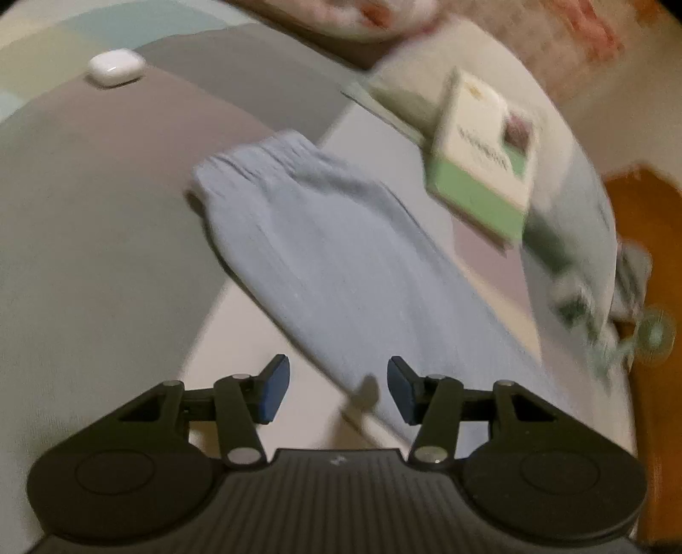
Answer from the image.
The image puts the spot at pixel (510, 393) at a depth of 82 mm.
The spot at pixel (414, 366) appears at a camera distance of 200 mm.
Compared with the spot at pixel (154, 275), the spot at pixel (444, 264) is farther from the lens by 145 mm.
